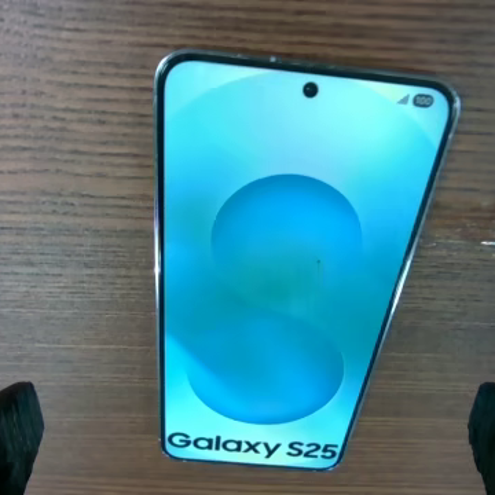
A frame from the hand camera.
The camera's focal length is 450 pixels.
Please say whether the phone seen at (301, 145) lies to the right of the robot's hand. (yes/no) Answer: yes
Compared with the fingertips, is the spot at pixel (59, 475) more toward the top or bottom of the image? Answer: bottom
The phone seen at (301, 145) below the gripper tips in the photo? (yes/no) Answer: no
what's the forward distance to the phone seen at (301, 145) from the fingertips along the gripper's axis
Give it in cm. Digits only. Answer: 3.9
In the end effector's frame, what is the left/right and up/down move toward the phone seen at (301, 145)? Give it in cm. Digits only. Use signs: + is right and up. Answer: 1.1, 4.7
